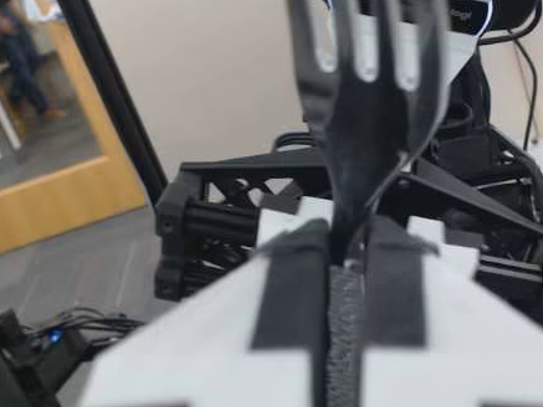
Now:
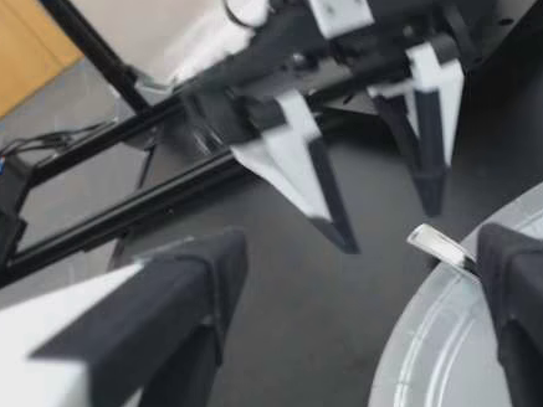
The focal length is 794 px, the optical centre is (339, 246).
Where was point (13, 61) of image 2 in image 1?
[115, 179]
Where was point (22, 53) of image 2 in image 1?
[126, 175]
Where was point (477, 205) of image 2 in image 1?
out of view
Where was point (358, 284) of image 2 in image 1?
out of view
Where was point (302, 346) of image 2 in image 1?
out of view
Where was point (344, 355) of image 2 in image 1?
out of view
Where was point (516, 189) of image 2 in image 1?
out of view
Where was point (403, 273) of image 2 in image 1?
out of view
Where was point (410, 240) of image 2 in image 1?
out of view
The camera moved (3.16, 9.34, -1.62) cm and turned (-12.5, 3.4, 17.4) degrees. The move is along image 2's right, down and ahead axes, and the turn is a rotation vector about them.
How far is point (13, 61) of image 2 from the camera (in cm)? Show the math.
Same point in image 1: (115, 179)
Lens distortion: small
With the camera's turn undone = (115, 179) rotated by (12.5, -3.4, -17.4) degrees = (18, 81)
Shift in y = 81 - 61 = 20 px
Pixels from centre = 81 - 246 = -165 px
Depth = (focal length * move down - pixels from centre * move ahead) / shift = (794 * 9.34 - (-165) * (-1.62)) / 20 = (7415.96 - 267.3) / 20 = 7148.66 / 20 = 357.4 cm
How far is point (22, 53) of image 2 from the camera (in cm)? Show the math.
Same point in image 1: (126, 175)
Lens distortion: small
With the camera's turn undone = (126, 175) rotated by (12.5, -3.4, -17.4) degrees = (27, 73)
Shift in y = 73 - 53 = 20 px
Pixels from centre = 73 - 246 = -173 px
Depth = (focal length * move down - pixels from centre * move ahead) / shift = (794 * 9.34 - (-173) * (-1.62)) / 20 = (7415.96 - 280.26) / 20 = 7135.7 / 20 = 356.8 cm
